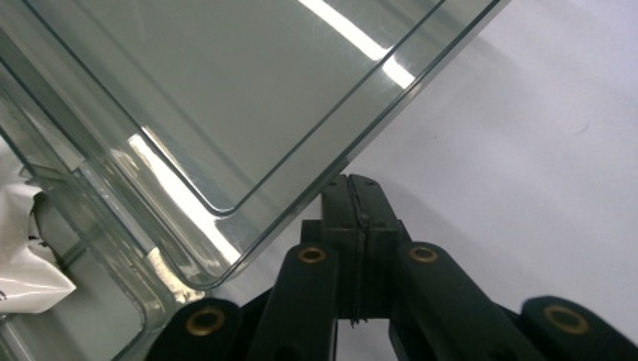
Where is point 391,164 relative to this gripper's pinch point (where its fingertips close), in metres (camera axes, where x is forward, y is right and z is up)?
(0.003, 0.017, 0.012)

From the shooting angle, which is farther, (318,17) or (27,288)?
(318,17)

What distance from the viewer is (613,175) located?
109mm

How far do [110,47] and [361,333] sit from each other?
13.6cm

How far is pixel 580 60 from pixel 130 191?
160mm

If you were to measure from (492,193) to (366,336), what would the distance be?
0.208 feet

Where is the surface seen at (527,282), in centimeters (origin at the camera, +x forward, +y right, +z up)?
(10.4, 6.7, -3.3)

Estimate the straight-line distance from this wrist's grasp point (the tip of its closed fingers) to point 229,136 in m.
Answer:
0.048

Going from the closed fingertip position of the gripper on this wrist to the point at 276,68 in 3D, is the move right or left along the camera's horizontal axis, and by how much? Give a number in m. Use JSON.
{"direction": "left", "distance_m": 0.025}

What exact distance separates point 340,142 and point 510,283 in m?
0.072

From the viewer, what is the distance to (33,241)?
0.364 ft

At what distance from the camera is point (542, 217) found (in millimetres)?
108

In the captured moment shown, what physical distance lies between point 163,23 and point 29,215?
0.087 metres

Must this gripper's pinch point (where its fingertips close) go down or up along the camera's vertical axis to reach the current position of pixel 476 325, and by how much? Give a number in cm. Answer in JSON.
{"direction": "down", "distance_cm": 1.7}

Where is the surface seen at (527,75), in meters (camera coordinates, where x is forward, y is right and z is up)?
(0.118, 0.076, 0.038)

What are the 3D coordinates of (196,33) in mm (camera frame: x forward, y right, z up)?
(130, -49, 58)

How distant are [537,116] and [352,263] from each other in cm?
9.0

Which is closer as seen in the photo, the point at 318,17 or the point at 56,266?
the point at 56,266

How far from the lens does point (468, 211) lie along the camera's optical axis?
0.362 ft

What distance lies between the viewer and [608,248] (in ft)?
0.342

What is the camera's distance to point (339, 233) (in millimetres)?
76

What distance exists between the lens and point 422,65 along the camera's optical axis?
9.9cm

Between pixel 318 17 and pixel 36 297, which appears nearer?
pixel 36 297

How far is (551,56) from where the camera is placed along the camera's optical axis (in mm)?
118

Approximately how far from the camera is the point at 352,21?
11.9 cm
